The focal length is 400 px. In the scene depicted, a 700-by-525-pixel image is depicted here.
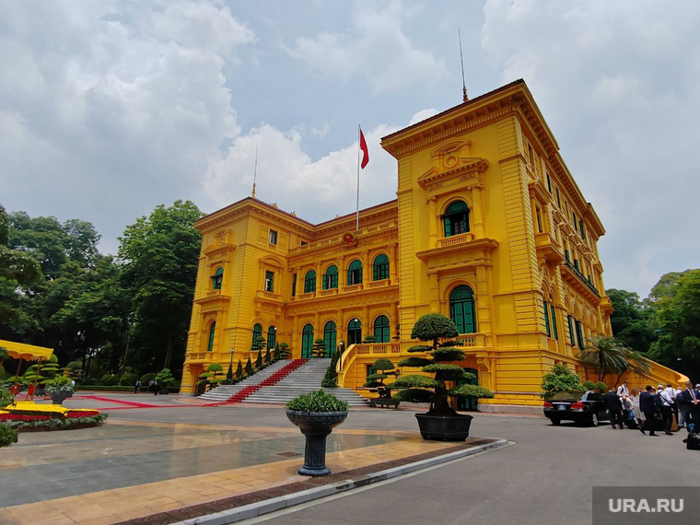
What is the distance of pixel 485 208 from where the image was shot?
72.4 ft

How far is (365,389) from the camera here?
2338 cm

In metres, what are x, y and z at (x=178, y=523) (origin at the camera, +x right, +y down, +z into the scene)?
(-1.65, 2.50, 3.84)

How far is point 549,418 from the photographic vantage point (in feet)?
49.8

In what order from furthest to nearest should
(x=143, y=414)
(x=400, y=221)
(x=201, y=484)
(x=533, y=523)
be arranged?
1. (x=400, y=221)
2. (x=143, y=414)
3. (x=201, y=484)
4. (x=533, y=523)

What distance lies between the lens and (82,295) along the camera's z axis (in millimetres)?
40000

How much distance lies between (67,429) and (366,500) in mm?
10188

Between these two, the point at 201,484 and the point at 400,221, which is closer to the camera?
the point at 201,484

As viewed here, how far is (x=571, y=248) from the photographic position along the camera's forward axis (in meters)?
29.8

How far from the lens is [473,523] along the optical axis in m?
4.16

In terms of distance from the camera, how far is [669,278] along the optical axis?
184 feet

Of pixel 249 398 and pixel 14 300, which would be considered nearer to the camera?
pixel 249 398

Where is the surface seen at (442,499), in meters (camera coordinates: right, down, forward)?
(1.15, 2.96, 5.00)

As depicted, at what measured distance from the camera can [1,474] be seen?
225 inches

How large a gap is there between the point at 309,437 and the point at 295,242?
31747 mm

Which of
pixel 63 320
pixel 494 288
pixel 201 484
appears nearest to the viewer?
pixel 201 484

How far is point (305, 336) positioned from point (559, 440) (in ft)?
81.9

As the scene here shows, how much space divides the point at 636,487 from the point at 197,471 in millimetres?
6397

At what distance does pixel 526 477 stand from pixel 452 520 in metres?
2.66

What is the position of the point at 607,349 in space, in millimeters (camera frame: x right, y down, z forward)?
(14481, 4896, 22547)

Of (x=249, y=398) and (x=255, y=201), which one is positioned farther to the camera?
(x=255, y=201)

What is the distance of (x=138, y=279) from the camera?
124 feet

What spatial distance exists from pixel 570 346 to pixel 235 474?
2285 centimetres
